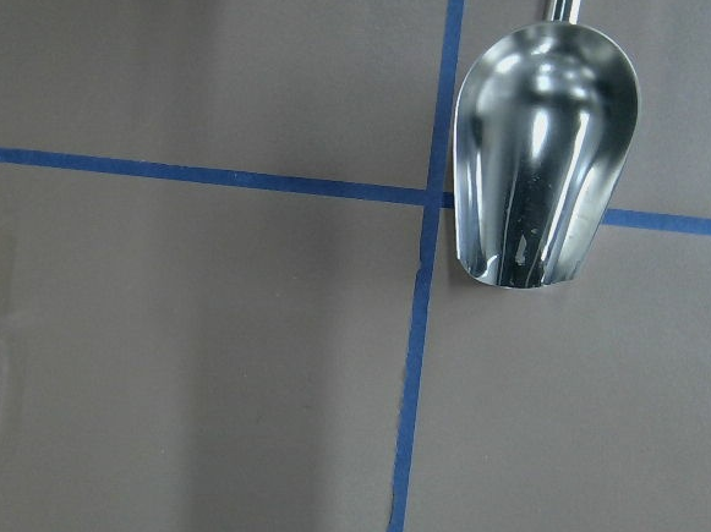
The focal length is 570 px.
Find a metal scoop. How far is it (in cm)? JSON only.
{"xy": [547, 107], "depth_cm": 31.5}
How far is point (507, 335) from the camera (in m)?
0.35
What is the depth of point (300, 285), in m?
0.36
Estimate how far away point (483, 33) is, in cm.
35.3
